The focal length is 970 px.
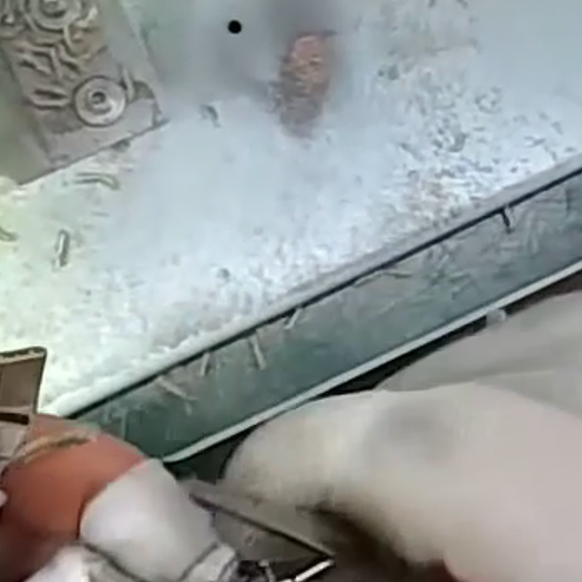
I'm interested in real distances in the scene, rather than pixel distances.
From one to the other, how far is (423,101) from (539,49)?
0.04 meters

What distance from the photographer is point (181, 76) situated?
25.0cm

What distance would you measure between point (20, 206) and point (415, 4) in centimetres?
11.4

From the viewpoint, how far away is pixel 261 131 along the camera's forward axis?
0.819ft

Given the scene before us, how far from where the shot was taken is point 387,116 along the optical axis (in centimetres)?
25.1

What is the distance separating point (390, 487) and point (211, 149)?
148 millimetres

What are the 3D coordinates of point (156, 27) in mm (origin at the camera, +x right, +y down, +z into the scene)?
(-35, -68, 251)

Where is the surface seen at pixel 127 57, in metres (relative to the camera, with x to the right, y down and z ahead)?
(-0.041, -0.060, 0.249)

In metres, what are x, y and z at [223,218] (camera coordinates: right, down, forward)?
(-0.017, -0.018, 0.247)

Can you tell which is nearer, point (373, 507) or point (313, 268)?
point (373, 507)

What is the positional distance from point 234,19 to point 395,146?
5.4 cm

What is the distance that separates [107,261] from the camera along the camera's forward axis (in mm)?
246

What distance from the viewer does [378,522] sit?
118 millimetres

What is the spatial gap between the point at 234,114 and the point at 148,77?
0.02 meters

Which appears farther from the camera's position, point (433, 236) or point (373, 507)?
point (433, 236)

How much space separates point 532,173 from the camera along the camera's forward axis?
25.1 centimetres

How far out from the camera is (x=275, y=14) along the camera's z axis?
25.3cm

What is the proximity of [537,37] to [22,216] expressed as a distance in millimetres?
142

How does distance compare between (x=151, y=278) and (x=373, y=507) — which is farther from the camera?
(x=151, y=278)

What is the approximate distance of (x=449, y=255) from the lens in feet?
0.86

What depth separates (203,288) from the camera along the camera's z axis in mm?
245
